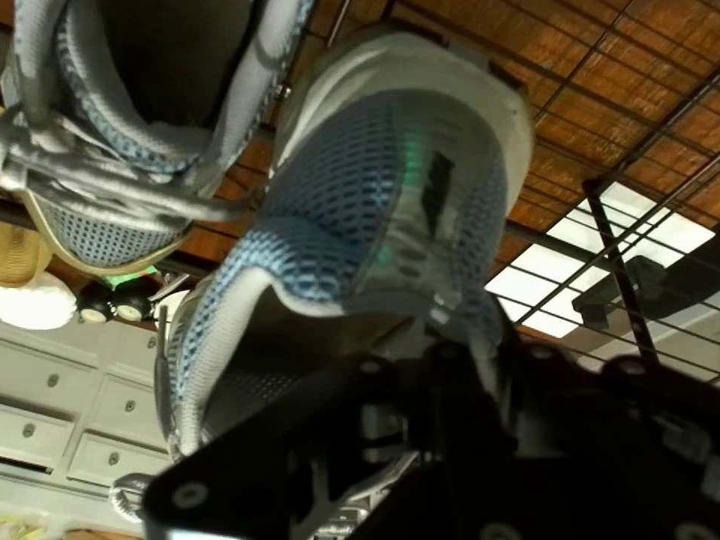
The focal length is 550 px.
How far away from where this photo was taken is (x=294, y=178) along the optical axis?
0.16 metres

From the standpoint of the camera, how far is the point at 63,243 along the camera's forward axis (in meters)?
0.28

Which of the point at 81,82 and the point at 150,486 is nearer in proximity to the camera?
the point at 150,486

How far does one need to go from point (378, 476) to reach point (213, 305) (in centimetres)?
6.3

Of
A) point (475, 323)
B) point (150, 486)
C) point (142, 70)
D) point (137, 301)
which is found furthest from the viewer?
point (137, 301)

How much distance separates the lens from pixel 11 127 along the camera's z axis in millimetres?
157

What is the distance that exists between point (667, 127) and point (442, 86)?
565 millimetres

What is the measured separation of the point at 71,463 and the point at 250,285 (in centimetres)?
181.8

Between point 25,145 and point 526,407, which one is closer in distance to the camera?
point 526,407

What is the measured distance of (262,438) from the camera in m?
0.10

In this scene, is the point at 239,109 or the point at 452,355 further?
the point at 239,109

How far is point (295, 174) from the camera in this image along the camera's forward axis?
15.7 centimetres

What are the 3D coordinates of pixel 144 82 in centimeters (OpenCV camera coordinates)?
(-8.1, -7.0, 20.6)

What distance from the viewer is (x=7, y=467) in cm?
158.1

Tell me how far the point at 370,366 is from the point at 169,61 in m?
0.15

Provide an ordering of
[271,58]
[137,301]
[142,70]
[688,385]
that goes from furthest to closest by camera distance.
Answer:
[137,301] > [142,70] > [271,58] > [688,385]

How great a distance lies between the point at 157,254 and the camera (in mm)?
292

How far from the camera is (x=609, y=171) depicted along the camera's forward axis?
68.6cm

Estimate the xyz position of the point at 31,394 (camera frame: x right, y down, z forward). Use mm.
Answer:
(-1026, 389, 1719)

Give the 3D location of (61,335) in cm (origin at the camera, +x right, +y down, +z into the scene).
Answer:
(-101.0, 22.3, 186.3)

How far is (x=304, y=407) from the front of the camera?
10.5 centimetres

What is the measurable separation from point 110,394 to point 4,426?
311mm

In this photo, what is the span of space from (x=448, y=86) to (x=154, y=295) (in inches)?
31.02
